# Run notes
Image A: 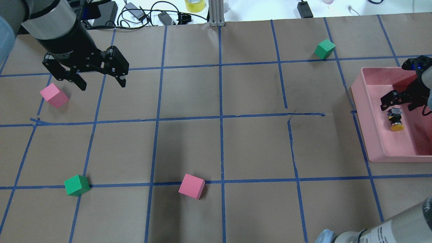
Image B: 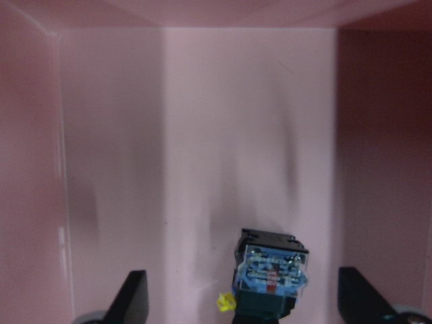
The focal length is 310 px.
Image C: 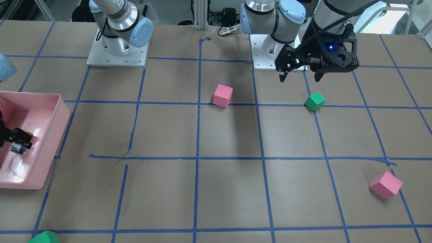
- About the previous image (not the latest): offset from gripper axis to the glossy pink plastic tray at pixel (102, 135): 3.1 inches left, 2.8 inches up
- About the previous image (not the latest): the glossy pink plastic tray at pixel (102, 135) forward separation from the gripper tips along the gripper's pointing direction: 1.0 inches
